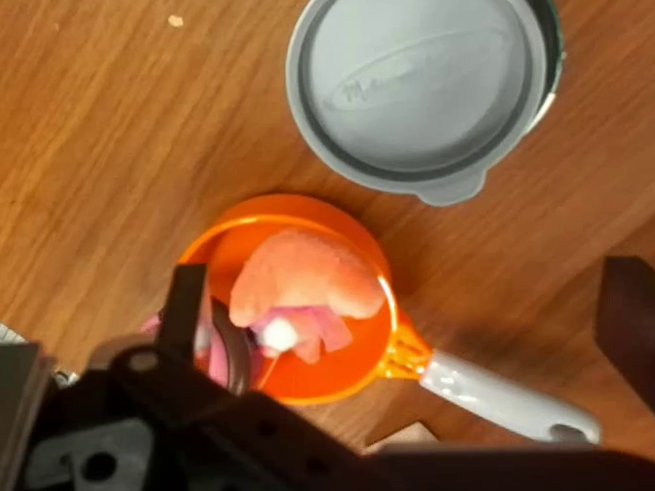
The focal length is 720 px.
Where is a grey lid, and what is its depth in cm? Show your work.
Pixel: (416, 51)
Endpoints: (312, 1), (519, 139)
Size in the image = sqrt((519 - 312)^2 + (139 - 1)^2) = 249 px
Physical size: about 6.5 cm
Distance = focal length * physical size / size in the image = 720 * 6.5 / 249 = 18.8 cm
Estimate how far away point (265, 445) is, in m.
0.088
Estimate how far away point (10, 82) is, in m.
0.288
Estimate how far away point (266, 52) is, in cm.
25.7
